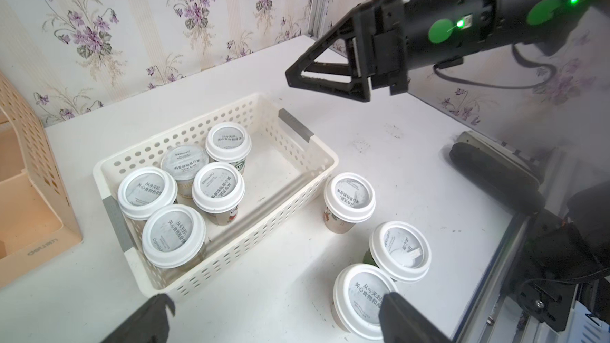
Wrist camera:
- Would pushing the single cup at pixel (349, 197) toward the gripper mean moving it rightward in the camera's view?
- no
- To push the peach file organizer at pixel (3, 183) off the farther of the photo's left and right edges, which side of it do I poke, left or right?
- left
